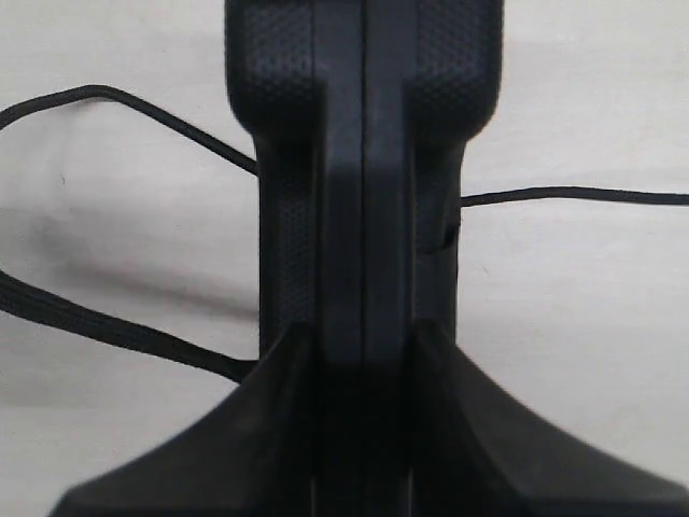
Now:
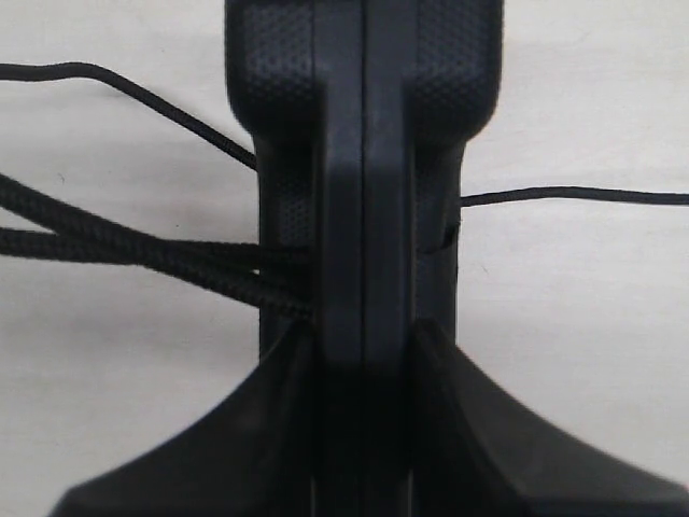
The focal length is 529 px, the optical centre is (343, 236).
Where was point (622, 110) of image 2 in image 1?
[623, 110]
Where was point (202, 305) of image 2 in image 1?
[203, 306]
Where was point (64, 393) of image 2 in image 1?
[63, 395]
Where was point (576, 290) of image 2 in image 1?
[577, 290]
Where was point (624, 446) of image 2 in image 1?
[626, 447]
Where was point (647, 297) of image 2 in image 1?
[648, 297]
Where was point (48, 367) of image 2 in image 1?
[48, 369]
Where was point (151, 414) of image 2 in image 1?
[151, 415]
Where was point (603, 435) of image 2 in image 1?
[605, 436]
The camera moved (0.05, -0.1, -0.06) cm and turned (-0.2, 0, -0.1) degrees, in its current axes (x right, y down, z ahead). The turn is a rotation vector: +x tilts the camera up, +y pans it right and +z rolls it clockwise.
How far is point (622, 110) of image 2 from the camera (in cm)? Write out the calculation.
Match in image 1: (623, 110)
Lens distortion: small
Corrected for the turn = (623, 110) rotated by (0.2, 0, 0.1) degrees = (623, 109)
Parallax in x = 623 − 622 = 1 px, too small to triangulate
Estimated depth ≈ 31.6 cm
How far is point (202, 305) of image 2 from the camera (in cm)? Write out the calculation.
Match in image 1: (203, 306)
Lens distortion: small
Corrected for the turn = (203, 306) rotated by (0.2, 0, 0.1) degrees = (203, 304)
Parallax in x = 203 − 202 = 1 px, too small to triangulate
Estimated depth ≈ 32.4 cm
